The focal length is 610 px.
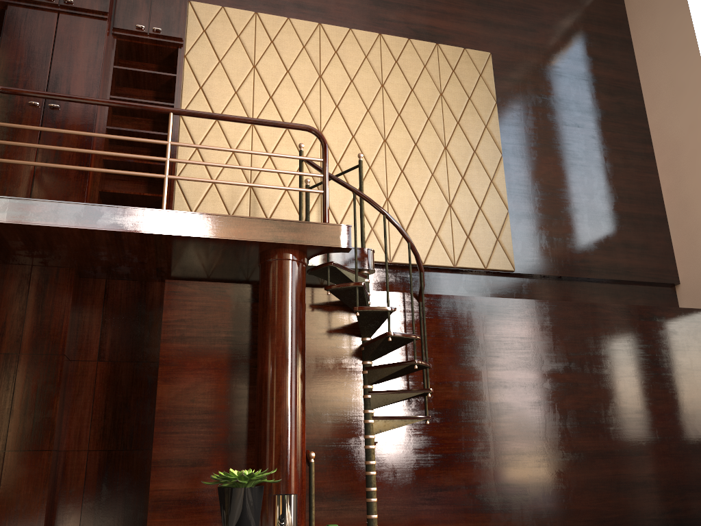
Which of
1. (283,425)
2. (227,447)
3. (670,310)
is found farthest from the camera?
(670,310)

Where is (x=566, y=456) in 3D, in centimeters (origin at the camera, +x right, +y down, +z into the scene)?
(160, 143, 448)

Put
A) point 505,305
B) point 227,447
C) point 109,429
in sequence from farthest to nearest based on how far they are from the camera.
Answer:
point 505,305, point 109,429, point 227,447

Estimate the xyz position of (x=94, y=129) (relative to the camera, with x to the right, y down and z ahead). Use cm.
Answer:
(-185, -97, 439)

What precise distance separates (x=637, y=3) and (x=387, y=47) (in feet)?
10.4

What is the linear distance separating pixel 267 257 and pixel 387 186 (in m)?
1.83

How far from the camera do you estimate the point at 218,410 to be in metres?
3.91

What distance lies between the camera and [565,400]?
463 centimetres

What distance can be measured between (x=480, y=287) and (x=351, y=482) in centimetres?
224

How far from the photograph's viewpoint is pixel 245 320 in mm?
4143

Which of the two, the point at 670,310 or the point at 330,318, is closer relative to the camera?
the point at 330,318

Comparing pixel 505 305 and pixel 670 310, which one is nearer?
pixel 505 305

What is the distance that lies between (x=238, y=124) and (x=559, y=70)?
3541mm

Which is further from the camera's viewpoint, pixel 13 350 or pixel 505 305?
pixel 505 305

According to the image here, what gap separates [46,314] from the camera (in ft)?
13.5

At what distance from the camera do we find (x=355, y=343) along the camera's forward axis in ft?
14.1

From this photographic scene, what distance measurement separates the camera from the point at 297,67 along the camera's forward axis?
555cm

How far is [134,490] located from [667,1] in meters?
6.89

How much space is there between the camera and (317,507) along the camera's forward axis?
3901 mm

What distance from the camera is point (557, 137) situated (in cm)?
618

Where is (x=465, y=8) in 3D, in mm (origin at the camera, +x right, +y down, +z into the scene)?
(1212, -2673, 6380)

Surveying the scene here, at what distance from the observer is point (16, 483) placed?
3.76 m

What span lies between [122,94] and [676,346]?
506 centimetres
